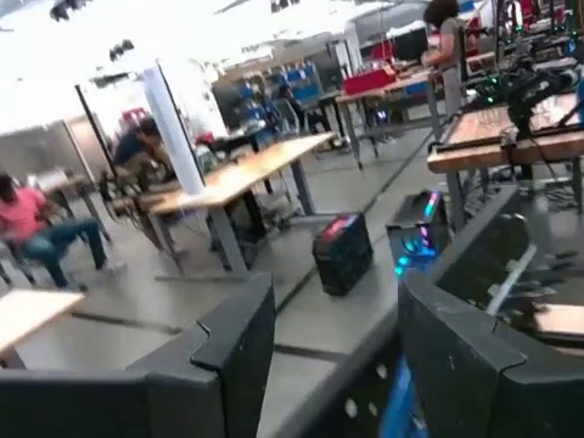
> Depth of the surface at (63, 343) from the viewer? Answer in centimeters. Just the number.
310
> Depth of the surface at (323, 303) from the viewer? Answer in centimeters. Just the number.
253
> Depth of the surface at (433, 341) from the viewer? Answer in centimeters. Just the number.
8
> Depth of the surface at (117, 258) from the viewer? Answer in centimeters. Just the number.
466
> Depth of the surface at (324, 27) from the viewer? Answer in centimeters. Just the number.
508
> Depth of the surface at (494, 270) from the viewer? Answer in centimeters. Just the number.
25
